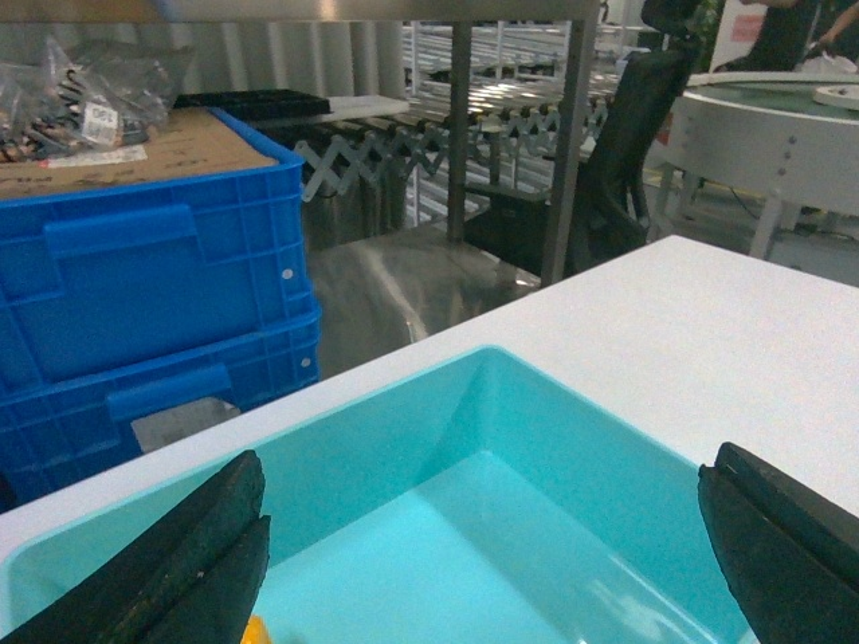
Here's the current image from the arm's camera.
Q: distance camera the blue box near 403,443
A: 38.9 centimetres
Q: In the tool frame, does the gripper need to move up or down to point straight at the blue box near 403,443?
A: down
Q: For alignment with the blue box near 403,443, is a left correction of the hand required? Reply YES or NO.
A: YES
